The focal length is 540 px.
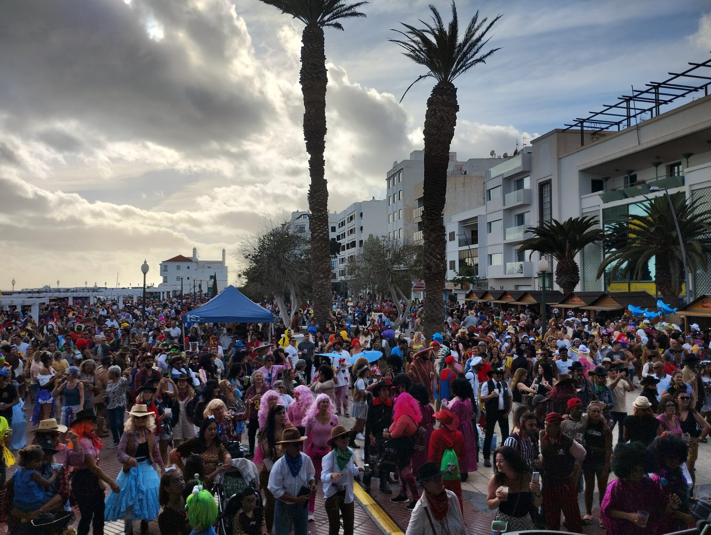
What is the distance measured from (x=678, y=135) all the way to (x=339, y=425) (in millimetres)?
30313

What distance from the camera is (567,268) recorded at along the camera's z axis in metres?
34.1

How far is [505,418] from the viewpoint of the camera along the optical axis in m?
8.67

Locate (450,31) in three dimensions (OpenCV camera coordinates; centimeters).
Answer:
(334, -830, 1905)

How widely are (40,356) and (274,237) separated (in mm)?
21388

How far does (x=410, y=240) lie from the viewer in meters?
60.0

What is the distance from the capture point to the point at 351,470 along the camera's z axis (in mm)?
5594

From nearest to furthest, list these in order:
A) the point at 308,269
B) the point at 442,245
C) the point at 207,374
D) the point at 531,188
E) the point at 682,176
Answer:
the point at 207,374 < the point at 442,245 < the point at 682,176 < the point at 308,269 < the point at 531,188

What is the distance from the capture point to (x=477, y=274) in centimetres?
4953

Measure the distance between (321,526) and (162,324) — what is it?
18635 mm

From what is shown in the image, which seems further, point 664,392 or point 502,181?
point 502,181

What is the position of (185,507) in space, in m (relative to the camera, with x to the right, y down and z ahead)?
(-1.55, 2.19, 4.94)

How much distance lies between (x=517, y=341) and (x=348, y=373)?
4709 mm

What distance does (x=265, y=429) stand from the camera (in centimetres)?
632

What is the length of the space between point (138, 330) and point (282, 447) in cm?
1946

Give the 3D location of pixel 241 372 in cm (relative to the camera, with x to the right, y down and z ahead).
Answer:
(-243, 223, 1152)

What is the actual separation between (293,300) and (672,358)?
21.5 metres

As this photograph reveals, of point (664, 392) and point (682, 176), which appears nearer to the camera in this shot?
point (664, 392)

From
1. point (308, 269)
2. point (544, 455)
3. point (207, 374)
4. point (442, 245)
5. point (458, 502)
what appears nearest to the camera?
point (458, 502)

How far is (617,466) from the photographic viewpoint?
468 cm

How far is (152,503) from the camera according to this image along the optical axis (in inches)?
225

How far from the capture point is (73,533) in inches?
193

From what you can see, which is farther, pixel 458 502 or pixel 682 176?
pixel 682 176
